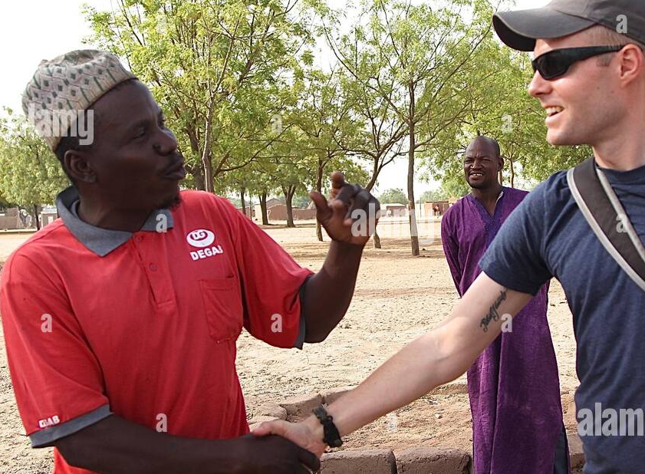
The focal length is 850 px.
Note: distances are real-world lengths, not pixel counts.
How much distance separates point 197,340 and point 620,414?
1029 mm

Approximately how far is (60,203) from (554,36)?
52.3 inches

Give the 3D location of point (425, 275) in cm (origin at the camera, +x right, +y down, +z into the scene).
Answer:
(247, 93, 2033)

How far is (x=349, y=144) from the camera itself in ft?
95.6

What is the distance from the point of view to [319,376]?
9036 millimetres

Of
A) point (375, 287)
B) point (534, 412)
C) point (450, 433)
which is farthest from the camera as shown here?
point (375, 287)

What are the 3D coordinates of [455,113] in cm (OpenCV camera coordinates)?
(435, -401, 2762)

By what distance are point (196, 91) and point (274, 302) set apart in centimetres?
1844

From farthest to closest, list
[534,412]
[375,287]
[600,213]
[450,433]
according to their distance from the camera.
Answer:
1. [375,287]
2. [450,433]
3. [534,412]
4. [600,213]

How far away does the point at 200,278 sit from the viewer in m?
2.16

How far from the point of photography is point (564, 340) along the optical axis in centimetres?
1027

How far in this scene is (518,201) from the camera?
5.72 meters

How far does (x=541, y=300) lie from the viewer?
554 cm

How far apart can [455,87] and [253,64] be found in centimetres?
816

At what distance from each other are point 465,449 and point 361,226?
4.10 meters

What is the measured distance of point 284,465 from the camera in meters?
2.11

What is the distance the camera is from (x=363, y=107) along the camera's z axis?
27.8 m

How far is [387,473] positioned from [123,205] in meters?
4.21

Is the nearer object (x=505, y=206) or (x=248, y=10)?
(x=505, y=206)

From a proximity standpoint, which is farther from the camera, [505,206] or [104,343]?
[505,206]

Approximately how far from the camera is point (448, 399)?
26.1ft

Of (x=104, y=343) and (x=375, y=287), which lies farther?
(x=375, y=287)

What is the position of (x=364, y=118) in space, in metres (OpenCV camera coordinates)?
(1.41, -3.94, 28.41)
